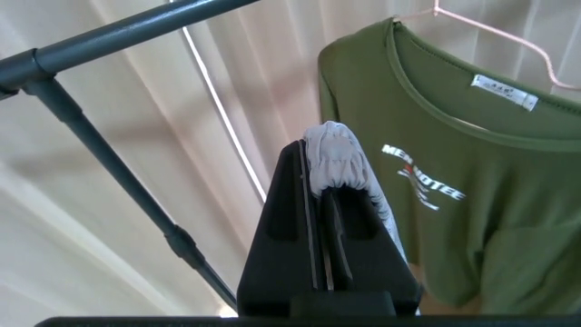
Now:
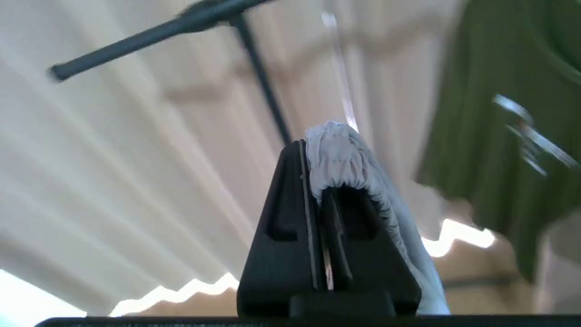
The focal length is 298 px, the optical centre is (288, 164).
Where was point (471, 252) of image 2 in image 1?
hidden
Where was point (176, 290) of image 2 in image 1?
out of view
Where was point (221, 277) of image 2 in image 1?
out of view
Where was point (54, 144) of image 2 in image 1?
out of view
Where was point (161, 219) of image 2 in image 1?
[36, 311]
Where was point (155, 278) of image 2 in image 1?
out of view
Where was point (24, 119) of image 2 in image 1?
out of view
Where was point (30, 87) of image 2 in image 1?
out of view
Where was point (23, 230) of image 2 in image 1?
out of view
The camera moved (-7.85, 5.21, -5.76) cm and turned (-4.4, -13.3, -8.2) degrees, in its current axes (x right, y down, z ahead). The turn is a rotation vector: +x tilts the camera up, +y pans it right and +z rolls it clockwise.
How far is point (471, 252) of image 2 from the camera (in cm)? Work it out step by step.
Same point in image 1: hidden, so can't triangulate
Depth ≈ 107.7 cm
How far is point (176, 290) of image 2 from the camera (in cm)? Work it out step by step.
Same point in image 1: out of view, so can't triangulate
Depth ≈ 131.8 cm
